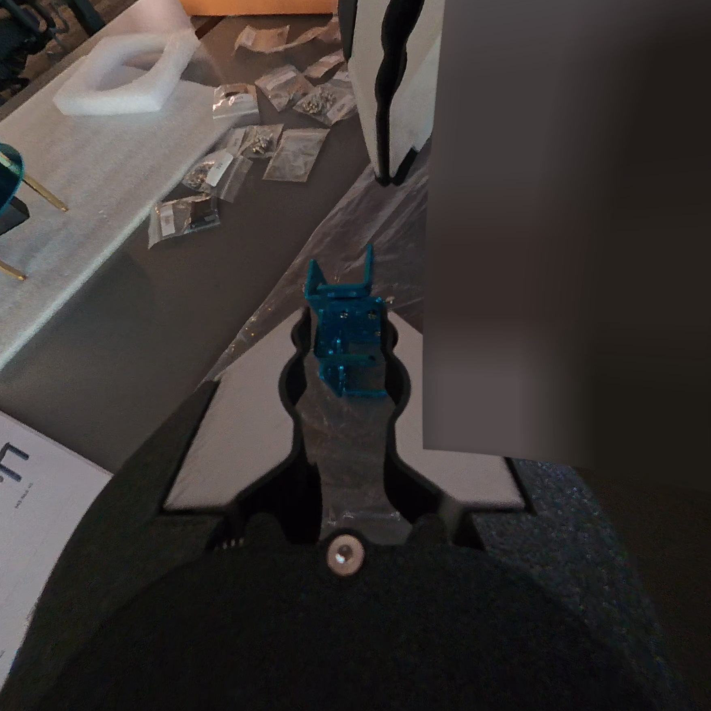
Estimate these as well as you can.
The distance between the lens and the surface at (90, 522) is 6.0 cm.
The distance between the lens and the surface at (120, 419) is 20.2 cm.
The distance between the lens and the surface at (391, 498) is 8.3 cm.
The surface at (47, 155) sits 30.9 cm from the camera.
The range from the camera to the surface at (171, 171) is 27.3 cm.
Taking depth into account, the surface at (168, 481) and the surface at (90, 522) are 1.3 cm apart.
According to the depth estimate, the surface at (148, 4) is 41.0 cm from the camera.
